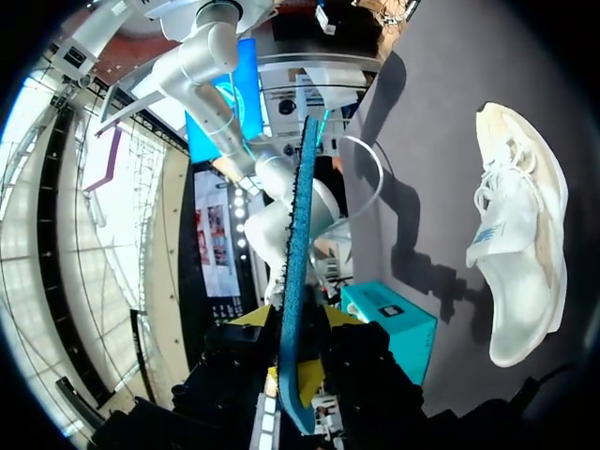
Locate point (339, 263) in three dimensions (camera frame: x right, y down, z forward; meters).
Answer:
(0.550, 0.446, 2.533)

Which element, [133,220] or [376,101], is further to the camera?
[133,220]

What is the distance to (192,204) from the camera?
584.4 centimetres

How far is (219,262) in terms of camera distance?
623.0 centimetres

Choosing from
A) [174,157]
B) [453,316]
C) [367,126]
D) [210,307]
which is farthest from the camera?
[210,307]

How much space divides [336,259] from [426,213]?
2.339 metres

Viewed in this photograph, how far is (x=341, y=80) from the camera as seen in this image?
1.468 meters

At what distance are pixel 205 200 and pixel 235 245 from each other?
72.24 inches

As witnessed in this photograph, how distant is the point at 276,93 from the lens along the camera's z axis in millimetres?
3052

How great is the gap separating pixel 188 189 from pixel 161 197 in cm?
106.4

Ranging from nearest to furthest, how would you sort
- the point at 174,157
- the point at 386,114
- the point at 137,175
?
the point at 386,114 → the point at 137,175 → the point at 174,157

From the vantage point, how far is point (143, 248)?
4.466 m

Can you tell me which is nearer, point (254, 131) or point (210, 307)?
point (254, 131)

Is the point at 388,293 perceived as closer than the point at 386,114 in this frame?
No

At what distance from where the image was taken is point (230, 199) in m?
6.300

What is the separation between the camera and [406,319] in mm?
362

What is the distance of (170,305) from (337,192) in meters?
5.628

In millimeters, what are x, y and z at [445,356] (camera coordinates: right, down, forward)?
(313, 268, 265)

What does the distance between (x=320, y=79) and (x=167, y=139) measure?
506.4 centimetres

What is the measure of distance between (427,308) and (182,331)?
6280 millimetres

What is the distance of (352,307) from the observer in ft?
2.026

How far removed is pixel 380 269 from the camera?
63.9 centimetres

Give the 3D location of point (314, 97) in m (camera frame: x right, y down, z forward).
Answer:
(0.265, -2.094, 2.643)
